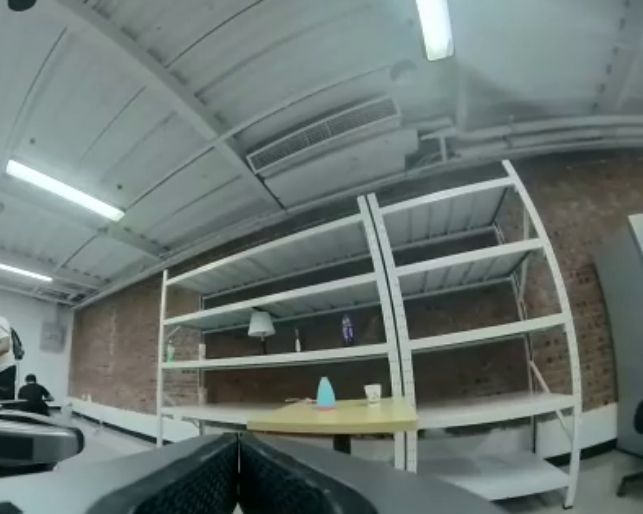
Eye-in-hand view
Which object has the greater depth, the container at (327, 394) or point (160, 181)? Point (160, 181) is the farther one.
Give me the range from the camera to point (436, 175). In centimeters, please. Estimated at 241.5cm.
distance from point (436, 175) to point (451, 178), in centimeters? Roughly 13.7cm in a straight line.
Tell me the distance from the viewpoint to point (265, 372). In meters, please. Roughly 2.110m from the viewpoint.
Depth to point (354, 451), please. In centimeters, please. It's roughly 166.1cm from the lens.
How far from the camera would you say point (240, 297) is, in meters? I'd say 2.486m.
